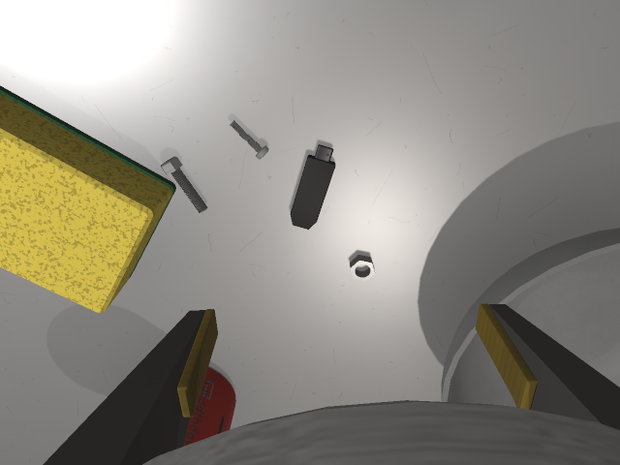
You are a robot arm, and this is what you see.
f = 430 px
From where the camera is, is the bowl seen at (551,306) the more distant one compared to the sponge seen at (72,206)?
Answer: Yes.
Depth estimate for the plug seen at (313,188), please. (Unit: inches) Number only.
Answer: 8.9
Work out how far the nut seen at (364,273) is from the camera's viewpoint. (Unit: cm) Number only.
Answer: 25.1
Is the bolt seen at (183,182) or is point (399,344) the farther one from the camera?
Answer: point (399,344)
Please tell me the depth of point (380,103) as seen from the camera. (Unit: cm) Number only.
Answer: 20.9
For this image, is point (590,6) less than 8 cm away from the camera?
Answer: No.
